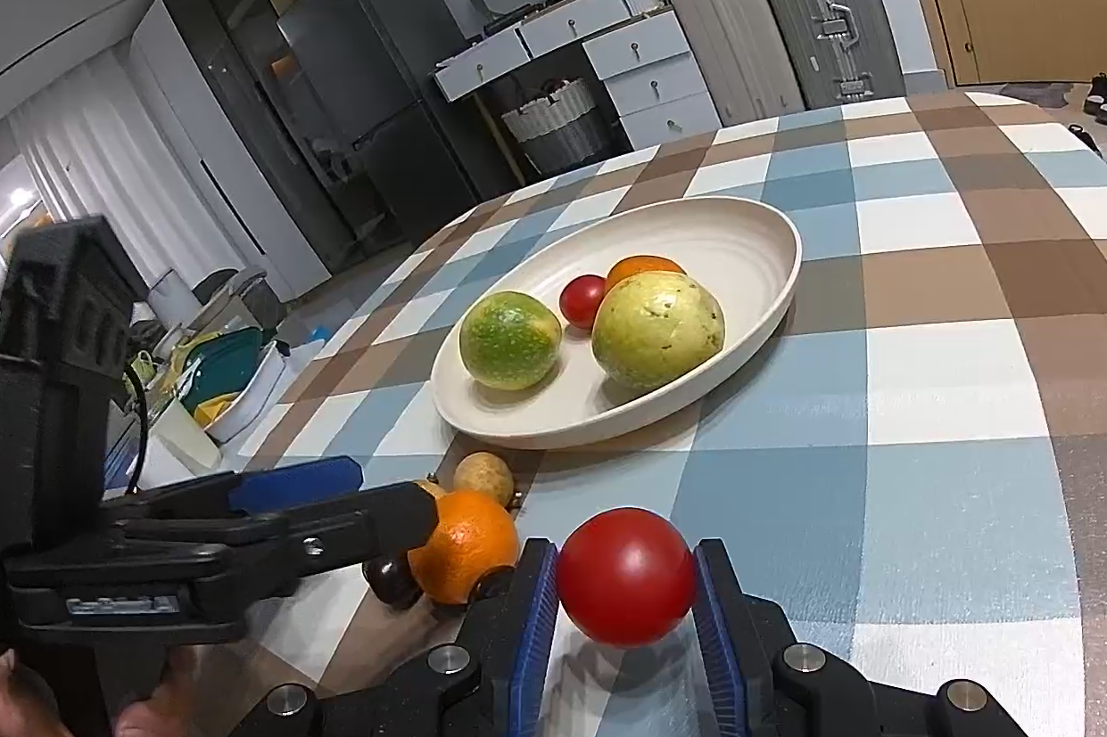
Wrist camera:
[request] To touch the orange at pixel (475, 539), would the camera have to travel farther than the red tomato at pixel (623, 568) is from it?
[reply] yes
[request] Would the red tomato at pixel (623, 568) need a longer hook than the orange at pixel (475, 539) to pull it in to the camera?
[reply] no
